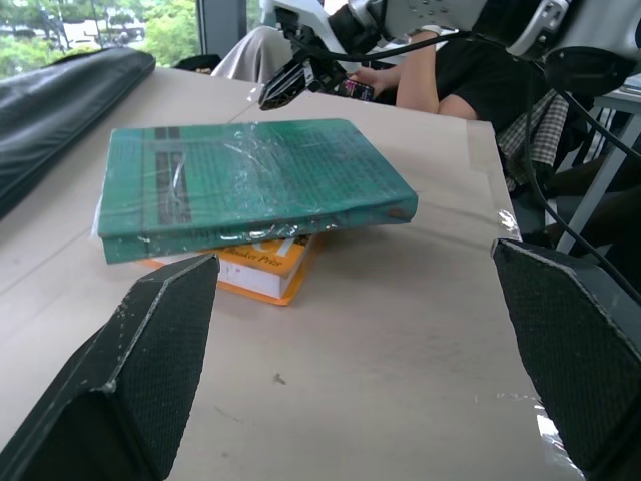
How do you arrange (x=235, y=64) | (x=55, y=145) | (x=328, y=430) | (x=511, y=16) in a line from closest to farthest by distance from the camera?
(x=328, y=430) < (x=511, y=16) < (x=55, y=145) < (x=235, y=64)

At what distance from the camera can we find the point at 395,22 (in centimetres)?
34.2

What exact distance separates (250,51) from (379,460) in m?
0.946

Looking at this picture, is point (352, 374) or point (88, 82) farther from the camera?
point (88, 82)

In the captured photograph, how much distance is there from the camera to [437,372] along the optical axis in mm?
244

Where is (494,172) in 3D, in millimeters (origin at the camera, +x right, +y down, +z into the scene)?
(218, -87, 494)

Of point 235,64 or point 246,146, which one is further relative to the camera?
point 235,64

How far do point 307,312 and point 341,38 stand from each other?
252 mm

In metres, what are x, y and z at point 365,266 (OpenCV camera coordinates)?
(0.036, 0.020, 0.322)

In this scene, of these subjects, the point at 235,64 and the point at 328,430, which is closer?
the point at 328,430

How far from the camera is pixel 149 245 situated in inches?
9.89

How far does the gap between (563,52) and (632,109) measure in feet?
2.687

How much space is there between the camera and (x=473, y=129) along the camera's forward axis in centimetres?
61.1

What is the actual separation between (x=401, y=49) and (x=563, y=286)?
0.324 meters

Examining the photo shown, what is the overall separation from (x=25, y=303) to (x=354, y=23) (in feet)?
1.119

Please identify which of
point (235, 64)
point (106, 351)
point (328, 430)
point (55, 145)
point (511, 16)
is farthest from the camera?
point (235, 64)

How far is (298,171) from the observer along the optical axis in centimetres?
32.3

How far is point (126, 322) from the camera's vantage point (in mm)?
65

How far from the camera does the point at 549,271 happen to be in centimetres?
7.7

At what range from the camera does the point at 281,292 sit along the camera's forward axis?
0.270m

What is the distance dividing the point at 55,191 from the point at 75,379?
383 mm

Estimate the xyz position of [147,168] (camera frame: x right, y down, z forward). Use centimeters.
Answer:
(-13.8, -5.8, 31.3)

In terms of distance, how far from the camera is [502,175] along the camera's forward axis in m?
0.489
